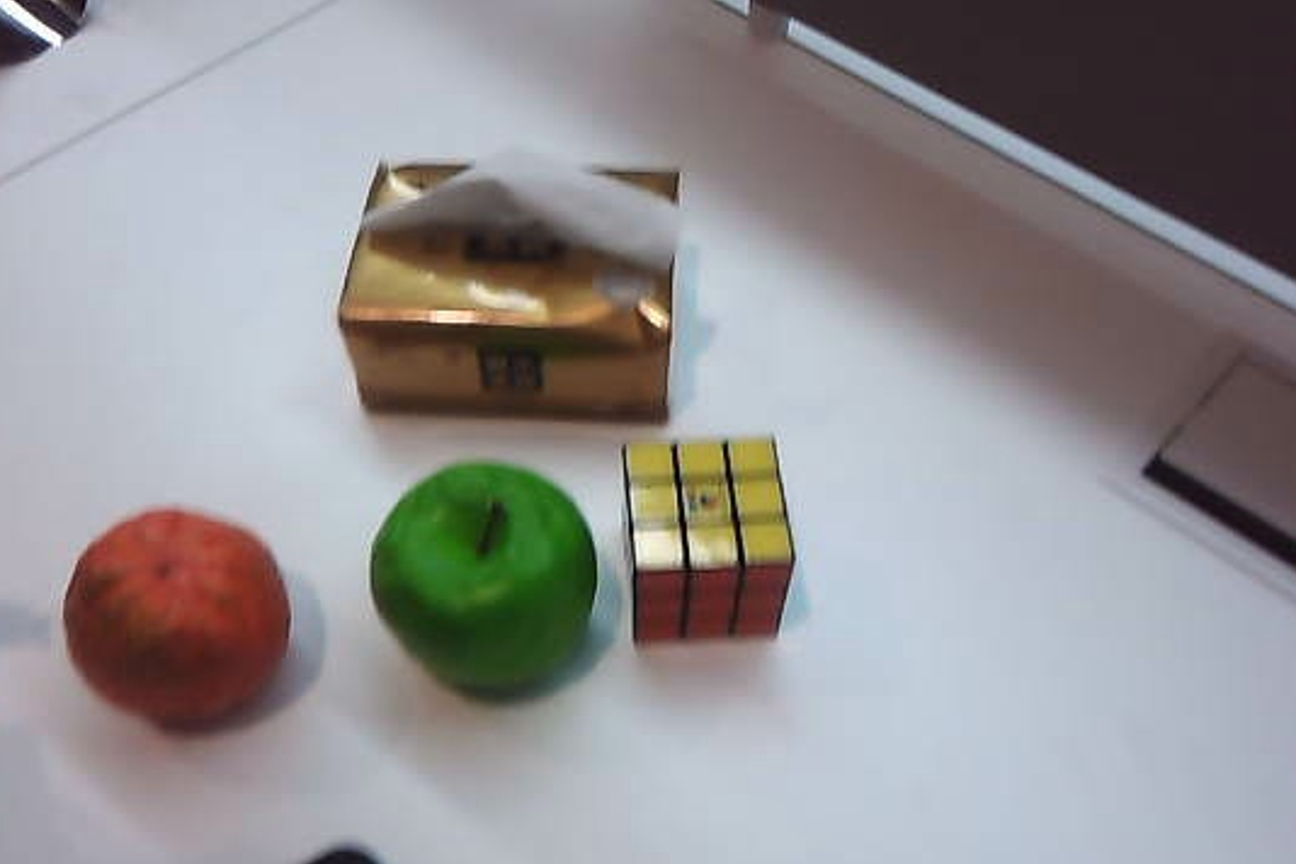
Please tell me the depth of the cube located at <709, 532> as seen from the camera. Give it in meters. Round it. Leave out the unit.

0.39

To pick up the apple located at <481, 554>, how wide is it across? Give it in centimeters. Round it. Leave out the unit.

8

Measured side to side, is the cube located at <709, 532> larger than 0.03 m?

Yep.

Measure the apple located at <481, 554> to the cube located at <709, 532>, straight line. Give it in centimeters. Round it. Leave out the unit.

8

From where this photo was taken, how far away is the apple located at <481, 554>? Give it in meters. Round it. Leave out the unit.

0.37

